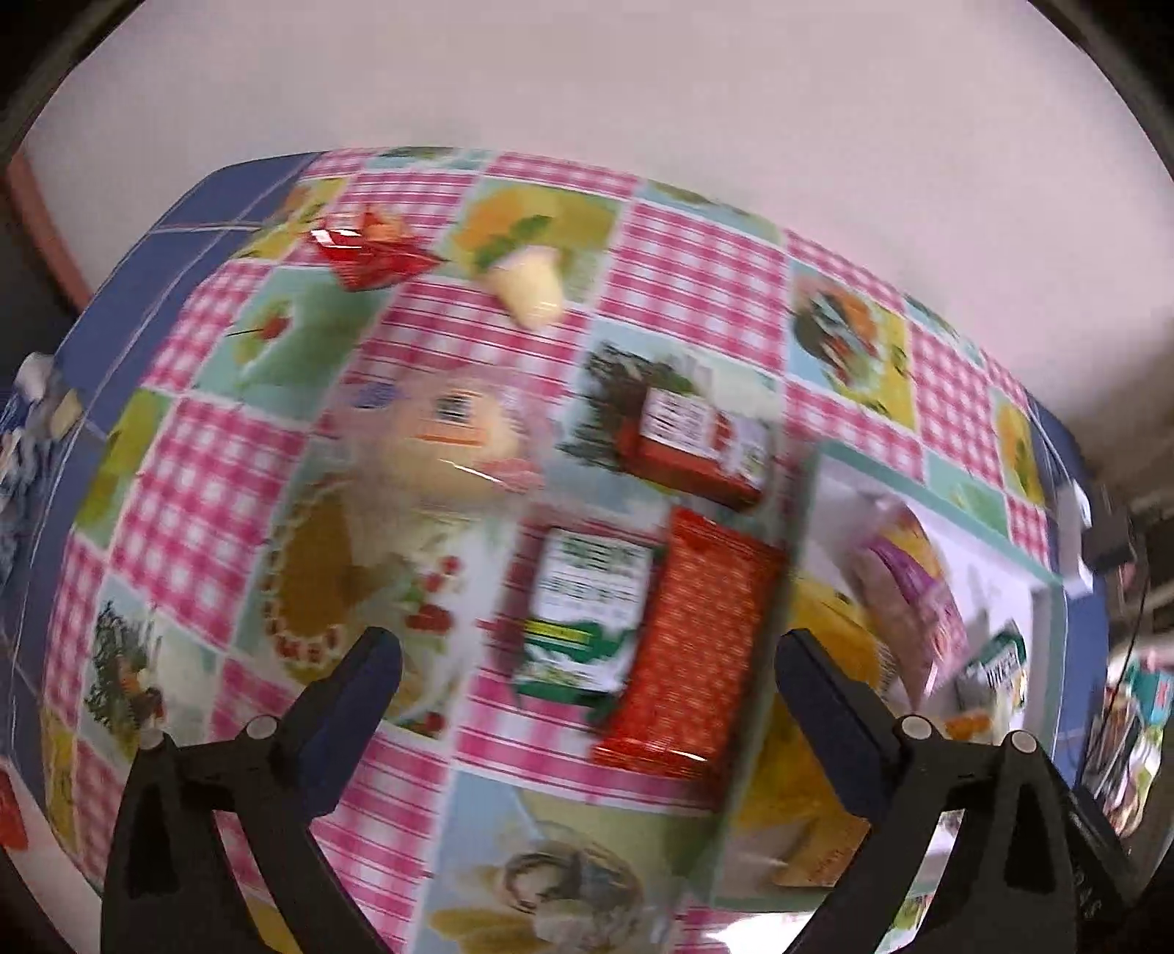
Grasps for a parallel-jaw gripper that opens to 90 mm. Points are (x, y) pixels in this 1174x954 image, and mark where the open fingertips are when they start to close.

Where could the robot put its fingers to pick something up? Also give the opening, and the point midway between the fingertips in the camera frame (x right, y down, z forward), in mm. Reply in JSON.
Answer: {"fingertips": [[340, 297], [405, 218]], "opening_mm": 81, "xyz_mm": [-129, -153, 223]}

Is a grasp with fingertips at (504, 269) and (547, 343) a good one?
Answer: Yes

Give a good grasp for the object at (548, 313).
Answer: [[459, 281], [602, 310]]

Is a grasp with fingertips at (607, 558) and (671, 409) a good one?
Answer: No

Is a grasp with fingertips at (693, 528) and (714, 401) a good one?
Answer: Yes

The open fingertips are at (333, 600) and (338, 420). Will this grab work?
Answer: No

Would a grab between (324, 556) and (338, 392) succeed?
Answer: No

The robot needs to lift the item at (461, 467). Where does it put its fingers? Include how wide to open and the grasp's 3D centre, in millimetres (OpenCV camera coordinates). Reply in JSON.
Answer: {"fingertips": [[337, 465], [528, 432]], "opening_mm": 90, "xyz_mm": [-69, -24, 190]}

